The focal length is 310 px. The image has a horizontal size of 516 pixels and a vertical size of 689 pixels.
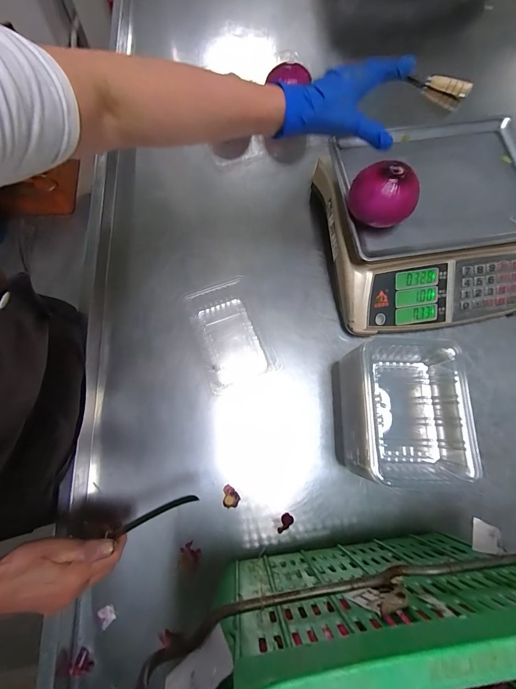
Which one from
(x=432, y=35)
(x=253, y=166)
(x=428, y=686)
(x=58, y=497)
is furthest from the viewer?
(x=432, y=35)

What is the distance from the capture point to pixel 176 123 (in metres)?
0.33

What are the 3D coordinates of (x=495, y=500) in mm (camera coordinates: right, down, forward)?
(378, 248, 519)

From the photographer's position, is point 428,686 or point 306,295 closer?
point 428,686

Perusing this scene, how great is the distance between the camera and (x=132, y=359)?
0.55 m

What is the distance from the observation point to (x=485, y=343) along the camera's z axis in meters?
0.59

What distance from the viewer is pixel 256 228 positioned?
0.64 m

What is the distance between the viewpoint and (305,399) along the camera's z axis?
0.54 metres

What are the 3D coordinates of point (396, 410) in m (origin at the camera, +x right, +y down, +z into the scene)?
(0.191, 0.091, 0.439)

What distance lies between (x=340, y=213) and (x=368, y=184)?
8.9 centimetres

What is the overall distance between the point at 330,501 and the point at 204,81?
1.909 ft

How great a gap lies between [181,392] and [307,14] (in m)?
1.21

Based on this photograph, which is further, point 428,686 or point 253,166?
point 253,166

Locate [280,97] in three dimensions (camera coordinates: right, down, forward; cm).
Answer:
(2.4, -27.6, 33.8)

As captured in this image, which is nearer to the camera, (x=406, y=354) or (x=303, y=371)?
(x=406, y=354)

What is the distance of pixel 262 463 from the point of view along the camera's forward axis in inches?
19.92

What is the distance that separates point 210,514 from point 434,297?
51.4 centimetres

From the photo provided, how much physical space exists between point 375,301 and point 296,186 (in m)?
0.31

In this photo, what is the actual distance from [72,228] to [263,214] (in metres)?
1.39

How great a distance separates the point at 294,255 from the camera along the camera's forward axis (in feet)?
2.03

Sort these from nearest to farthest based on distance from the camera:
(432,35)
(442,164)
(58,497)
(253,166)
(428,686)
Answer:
(428,686) → (58,497) → (442,164) → (253,166) → (432,35)

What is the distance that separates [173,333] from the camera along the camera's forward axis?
1.767ft

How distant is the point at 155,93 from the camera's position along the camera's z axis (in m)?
0.30
